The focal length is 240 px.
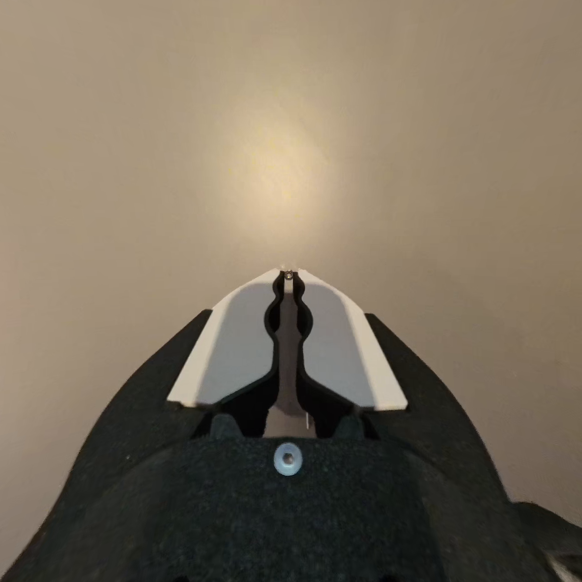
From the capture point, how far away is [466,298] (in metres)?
0.155

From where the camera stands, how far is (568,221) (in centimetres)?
14.9

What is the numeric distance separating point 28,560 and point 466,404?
21.0cm

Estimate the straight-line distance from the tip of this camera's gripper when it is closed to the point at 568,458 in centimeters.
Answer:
24.5

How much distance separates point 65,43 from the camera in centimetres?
12.5

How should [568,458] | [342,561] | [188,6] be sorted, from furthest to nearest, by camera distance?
1. [568,458]
2. [188,6]
3. [342,561]

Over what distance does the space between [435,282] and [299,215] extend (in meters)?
0.095

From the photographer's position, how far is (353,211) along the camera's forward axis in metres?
0.144

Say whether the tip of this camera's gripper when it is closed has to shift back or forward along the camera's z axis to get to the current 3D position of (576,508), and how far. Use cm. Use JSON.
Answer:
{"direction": "forward", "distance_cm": 4.2}

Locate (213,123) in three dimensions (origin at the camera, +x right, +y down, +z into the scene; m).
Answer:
(-0.042, -0.092, 0.134)

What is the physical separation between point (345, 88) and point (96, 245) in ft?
0.543

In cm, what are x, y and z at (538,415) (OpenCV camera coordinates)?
(17.4, 8.7, 17.1)

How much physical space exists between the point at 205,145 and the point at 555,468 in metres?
0.323

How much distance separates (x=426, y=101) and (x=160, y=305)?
193mm

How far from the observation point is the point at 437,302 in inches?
6.11

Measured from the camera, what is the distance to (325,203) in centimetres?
14.3

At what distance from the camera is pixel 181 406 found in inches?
2.45

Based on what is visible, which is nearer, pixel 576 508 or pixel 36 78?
pixel 36 78

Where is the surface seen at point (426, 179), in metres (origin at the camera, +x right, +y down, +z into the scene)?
(0.079, -0.065, 0.142)

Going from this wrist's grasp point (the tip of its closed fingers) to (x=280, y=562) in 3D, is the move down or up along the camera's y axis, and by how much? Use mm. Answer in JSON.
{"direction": "down", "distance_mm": 52}

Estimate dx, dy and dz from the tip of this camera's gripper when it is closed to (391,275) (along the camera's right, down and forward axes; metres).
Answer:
(0.063, 0.001, 0.008)

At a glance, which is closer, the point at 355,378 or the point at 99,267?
the point at 355,378

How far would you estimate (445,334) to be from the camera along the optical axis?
0.522ft

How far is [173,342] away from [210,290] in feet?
0.236

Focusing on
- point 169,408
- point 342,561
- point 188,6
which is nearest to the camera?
point 342,561

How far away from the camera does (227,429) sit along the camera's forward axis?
2.25 inches

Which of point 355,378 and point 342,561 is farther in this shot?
point 355,378
